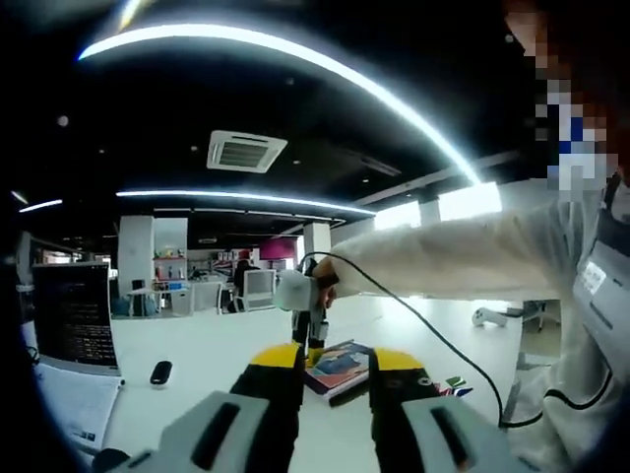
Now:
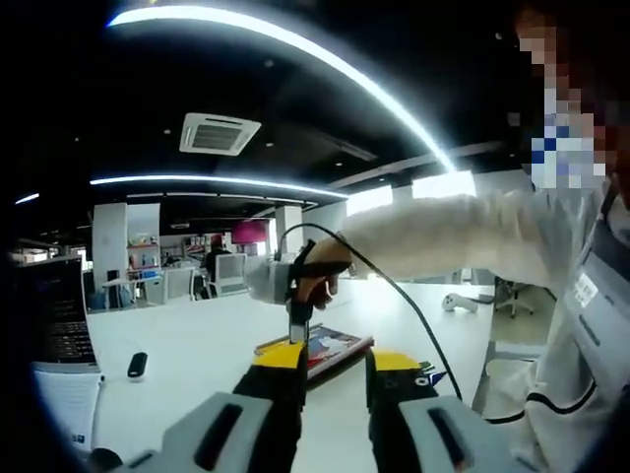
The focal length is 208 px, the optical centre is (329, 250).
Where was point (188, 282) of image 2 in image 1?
[215, 295]
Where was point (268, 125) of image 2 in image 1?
[294, 143]
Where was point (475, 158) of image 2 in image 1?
[498, 168]
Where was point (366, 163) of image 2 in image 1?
[392, 178]
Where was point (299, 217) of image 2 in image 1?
[327, 234]
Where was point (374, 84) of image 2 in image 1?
[395, 98]
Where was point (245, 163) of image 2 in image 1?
[272, 180]
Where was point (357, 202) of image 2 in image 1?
[385, 218]
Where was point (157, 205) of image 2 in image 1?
[185, 219]
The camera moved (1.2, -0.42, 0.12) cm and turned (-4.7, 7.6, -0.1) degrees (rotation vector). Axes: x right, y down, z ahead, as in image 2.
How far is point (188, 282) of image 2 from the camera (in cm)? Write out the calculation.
Match in image 1: (215, 295)
Lens distortion: too large to triangulate
Estimated depth ≈ 180.5 cm
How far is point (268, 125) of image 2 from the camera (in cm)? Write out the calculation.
Match in image 1: (294, 143)
Lens distortion: too large to triangulate
Estimated depth ≈ 234.2 cm
